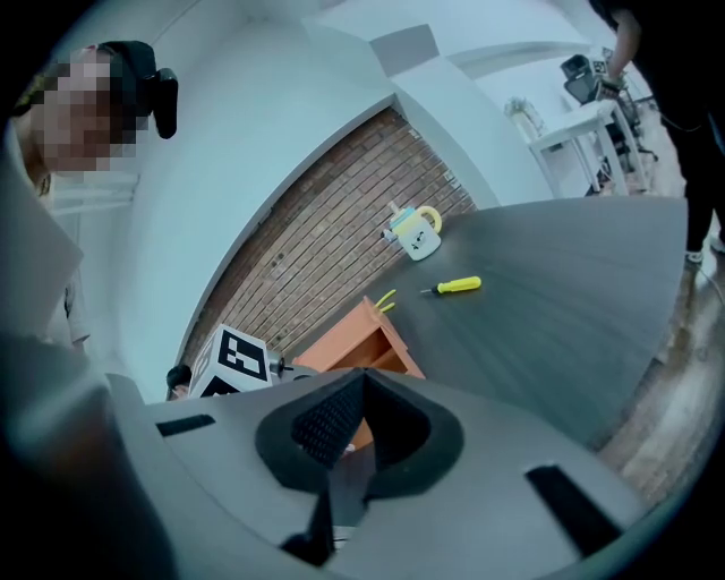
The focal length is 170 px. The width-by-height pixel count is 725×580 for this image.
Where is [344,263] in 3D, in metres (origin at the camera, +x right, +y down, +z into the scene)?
(-0.104, -0.118, 0.937)

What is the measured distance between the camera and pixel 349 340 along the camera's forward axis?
28.4 cm

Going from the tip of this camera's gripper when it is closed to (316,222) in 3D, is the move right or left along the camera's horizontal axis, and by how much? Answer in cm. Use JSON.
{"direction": "left", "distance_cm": 24.9}

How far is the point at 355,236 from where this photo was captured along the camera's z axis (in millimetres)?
897

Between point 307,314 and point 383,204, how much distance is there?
779 millimetres

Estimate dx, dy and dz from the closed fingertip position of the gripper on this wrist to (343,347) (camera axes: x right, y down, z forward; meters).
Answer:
(-0.027, 0.054, 0.173)

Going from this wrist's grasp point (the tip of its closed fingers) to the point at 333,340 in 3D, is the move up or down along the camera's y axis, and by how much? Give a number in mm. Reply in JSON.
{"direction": "down", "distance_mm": 60}

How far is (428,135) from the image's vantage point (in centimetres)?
68.3

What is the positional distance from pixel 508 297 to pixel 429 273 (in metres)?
0.24

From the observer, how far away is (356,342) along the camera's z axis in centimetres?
25.8

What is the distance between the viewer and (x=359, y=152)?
0.78 m

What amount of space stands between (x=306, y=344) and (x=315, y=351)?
0.46 meters

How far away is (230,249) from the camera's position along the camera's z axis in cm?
81.5

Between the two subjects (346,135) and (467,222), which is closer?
(467,222)

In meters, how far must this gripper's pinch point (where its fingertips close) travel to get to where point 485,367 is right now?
0.15

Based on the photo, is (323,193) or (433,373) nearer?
(433,373)

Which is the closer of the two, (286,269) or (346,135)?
(346,135)

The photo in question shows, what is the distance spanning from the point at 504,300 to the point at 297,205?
0.98 meters

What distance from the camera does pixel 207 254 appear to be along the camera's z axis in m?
0.81

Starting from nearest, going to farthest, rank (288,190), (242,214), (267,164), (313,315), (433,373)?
(433,373)
(267,164)
(242,214)
(288,190)
(313,315)

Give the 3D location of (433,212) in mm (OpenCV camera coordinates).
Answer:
(239, -249, 540)

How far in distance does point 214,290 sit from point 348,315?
121.6cm

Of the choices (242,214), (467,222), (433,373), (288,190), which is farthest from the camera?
(288,190)

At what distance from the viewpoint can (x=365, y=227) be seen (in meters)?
0.88

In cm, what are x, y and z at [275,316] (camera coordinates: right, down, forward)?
(-57.6, 21.0, 104.0)

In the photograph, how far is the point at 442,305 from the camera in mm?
288

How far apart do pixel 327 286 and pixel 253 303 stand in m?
0.54
